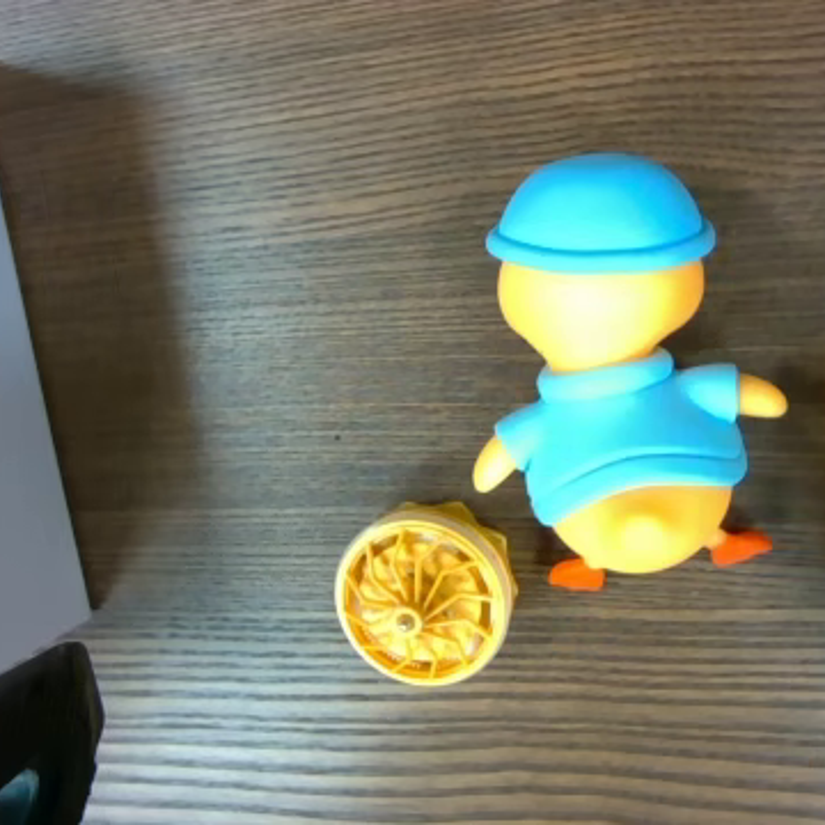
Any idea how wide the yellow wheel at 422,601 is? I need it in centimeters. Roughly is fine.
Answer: 5 cm
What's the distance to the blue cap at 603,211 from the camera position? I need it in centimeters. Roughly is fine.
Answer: 16 cm
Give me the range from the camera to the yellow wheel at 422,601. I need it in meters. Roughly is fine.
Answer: 0.21 m
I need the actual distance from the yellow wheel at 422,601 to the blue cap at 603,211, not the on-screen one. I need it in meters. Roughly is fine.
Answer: 0.12 m
